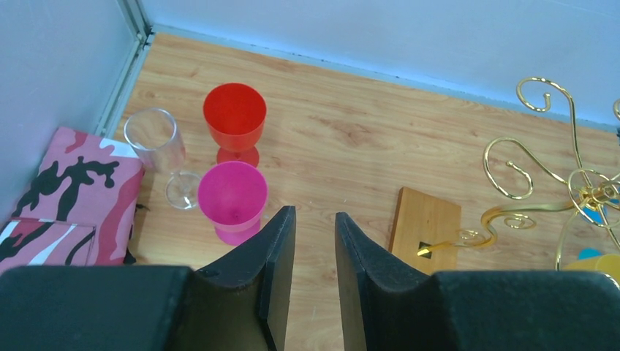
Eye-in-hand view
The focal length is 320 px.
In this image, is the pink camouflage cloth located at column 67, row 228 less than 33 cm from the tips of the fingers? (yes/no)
No.
